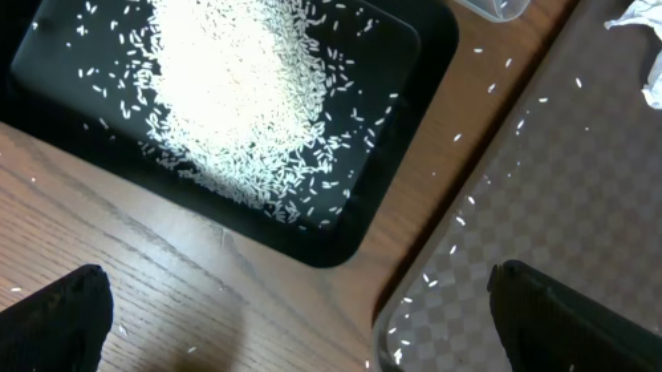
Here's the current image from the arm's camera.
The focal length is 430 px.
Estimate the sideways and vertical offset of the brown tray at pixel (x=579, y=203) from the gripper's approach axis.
right: 212mm; down: 116mm

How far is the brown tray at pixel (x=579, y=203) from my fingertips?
~310mm

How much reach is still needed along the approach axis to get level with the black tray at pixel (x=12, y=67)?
~206mm

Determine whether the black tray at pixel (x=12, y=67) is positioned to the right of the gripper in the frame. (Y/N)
N

